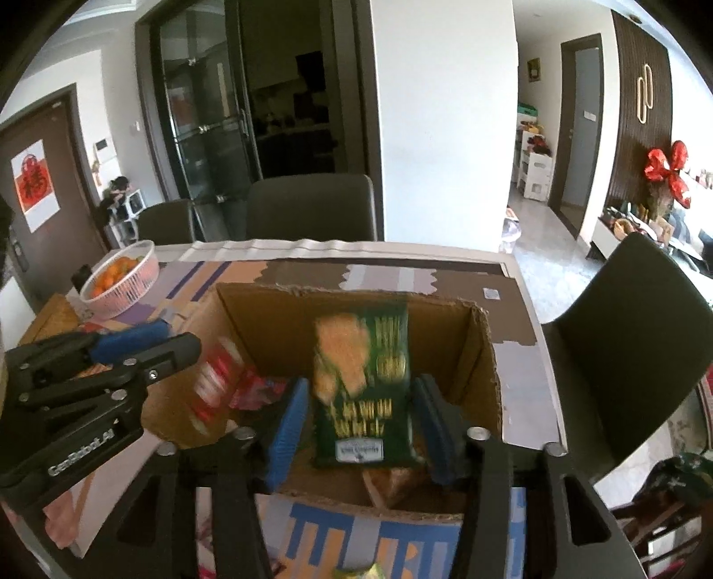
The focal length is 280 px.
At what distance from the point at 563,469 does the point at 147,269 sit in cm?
73.1

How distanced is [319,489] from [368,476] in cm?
4.9

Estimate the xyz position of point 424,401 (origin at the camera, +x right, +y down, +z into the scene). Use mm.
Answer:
(24, 35, 96)

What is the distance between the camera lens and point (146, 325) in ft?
0.456

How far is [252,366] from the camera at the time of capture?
0.300m

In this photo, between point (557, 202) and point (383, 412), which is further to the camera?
point (557, 202)

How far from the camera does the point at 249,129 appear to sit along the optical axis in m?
1.190

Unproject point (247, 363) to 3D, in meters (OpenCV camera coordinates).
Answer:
(-0.128, 0.064, 0.288)

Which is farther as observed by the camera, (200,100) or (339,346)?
(200,100)

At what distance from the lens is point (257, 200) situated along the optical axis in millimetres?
683

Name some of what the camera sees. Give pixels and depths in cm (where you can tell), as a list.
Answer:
- open cardboard box (339, 307)
- green snack bag (363, 392): 10.9 cm

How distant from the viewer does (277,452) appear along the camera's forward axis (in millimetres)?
71

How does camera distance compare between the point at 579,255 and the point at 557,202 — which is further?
the point at 557,202

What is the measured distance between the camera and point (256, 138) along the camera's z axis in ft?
4.118

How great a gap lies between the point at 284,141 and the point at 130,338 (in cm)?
337.0

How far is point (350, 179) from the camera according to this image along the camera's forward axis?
619 mm

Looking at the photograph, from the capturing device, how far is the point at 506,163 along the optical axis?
3.184ft

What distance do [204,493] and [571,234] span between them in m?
3.033
